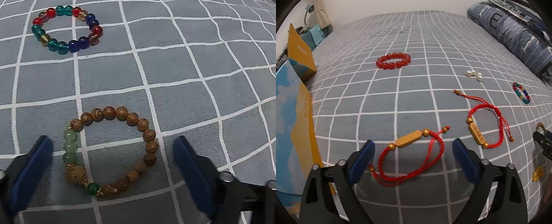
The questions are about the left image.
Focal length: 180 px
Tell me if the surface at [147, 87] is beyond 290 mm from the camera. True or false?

False.

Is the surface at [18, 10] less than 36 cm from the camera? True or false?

True.

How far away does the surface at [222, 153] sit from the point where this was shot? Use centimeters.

Roughly 12.2 cm.

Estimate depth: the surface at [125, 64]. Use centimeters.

Roughly 13.9 cm.

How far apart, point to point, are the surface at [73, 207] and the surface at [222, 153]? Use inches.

Roughly 4.2 in.

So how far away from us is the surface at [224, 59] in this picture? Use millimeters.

Roughly 156 mm.

